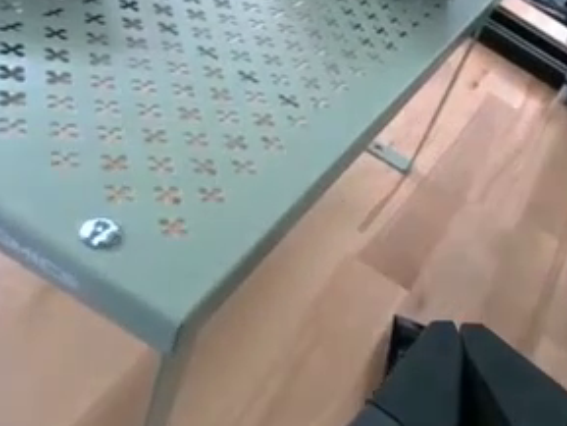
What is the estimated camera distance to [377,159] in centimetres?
45.8

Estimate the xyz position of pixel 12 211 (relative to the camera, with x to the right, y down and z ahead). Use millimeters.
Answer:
(-58, 0, 154)

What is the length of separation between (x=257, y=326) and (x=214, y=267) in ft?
0.594

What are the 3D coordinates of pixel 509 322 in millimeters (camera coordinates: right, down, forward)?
(141, 69, 379)

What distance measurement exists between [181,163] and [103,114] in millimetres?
25

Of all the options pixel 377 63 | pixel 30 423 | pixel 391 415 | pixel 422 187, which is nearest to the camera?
pixel 391 415

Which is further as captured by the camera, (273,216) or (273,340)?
(273,340)

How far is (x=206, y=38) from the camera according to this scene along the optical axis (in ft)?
0.740

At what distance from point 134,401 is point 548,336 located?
248 mm

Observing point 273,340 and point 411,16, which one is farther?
point 273,340

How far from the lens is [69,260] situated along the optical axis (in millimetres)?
150

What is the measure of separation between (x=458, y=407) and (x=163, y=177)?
4.62 inches

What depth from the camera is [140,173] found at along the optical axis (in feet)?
0.565

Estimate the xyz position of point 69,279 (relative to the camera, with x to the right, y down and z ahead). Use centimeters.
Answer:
(-4.6, 1.5, 15.2)

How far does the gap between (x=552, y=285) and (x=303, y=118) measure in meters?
0.283

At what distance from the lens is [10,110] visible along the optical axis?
176mm

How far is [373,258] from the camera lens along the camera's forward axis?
388 mm

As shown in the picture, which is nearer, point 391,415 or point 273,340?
point 391,415

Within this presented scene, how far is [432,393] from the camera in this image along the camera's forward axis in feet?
0.243

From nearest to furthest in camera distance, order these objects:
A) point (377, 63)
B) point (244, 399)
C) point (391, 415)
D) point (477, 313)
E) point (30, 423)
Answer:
1. point (391, 415)
2. point (377, 63)
3. point (30, 423)
4. point (244, 399)
5. point (477, 313)

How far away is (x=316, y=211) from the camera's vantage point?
40.3cm

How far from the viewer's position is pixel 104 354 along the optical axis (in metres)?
0.302

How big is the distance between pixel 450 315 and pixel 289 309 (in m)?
0.100
